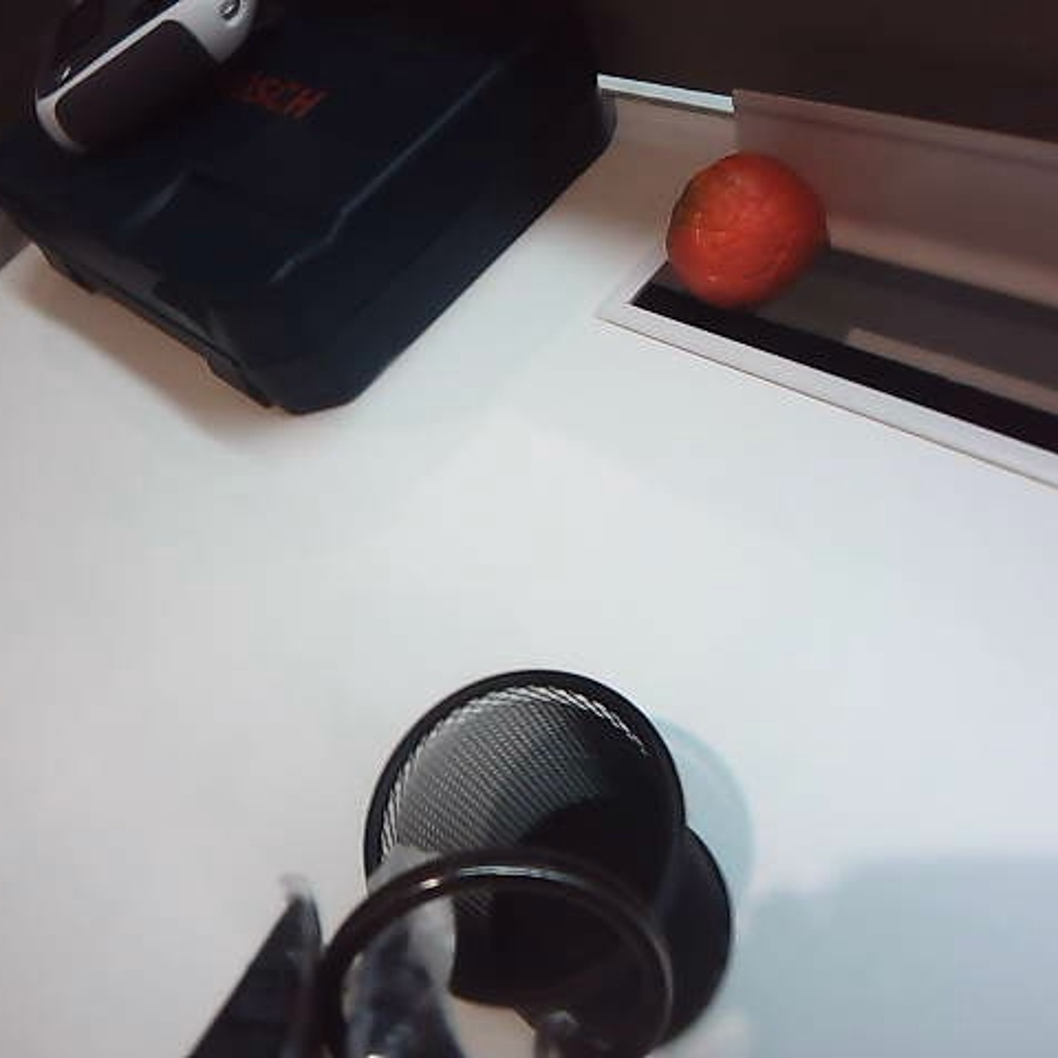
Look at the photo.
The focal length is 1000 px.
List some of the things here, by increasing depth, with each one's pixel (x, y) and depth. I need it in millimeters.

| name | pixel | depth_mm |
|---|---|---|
| black mesh pen holder | [560, 768] | 346 |
| white and black handheld device | [111, 67] | 601 |

